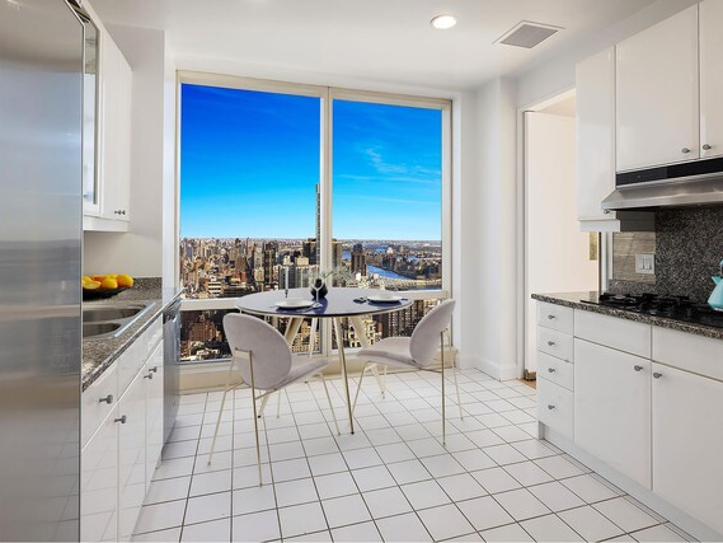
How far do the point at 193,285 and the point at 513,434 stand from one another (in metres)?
2.71

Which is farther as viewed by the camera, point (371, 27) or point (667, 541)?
point (371, 27)

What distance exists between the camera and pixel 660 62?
2115 millimetres

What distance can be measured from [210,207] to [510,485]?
2987 mm

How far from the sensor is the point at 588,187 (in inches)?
101

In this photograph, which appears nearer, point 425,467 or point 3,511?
point 3,511

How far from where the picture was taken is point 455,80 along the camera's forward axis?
3.84 meters

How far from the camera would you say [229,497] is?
205 centimetres

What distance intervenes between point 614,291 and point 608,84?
4.14ft

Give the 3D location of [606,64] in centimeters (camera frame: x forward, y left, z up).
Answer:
(241, -136, 115)

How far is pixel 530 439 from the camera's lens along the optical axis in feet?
8.71

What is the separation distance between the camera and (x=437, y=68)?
3.56 meters

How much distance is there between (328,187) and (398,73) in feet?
3.71

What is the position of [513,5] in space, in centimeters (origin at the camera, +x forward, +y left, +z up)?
(262, -92, 161)

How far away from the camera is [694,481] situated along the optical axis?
67.2 inches

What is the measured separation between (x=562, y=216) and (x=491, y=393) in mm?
1699

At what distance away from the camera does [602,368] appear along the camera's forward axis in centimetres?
214

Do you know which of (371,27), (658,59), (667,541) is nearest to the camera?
(667,541)

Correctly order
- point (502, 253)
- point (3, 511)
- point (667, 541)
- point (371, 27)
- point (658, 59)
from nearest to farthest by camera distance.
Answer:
point (3, 511), point (667, 541), point (658, 59), point (371, 27), point (502, 253)

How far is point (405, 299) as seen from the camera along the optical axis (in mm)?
2862

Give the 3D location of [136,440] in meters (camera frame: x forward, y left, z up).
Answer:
(1.68, 0.88, -0.66)

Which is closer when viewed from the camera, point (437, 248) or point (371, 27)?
point (371, 27)

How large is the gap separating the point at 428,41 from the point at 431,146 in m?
1.31
